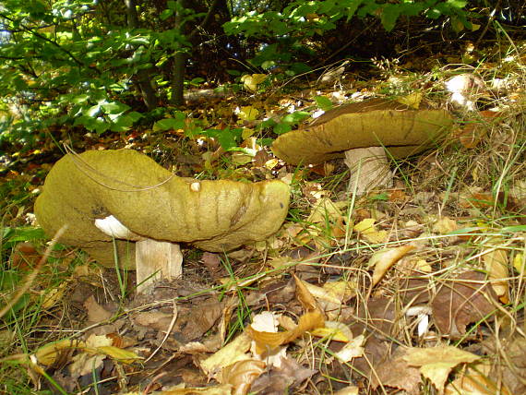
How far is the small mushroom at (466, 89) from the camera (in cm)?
63.3
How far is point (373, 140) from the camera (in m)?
0.51
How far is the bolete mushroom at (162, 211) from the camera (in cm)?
40.0
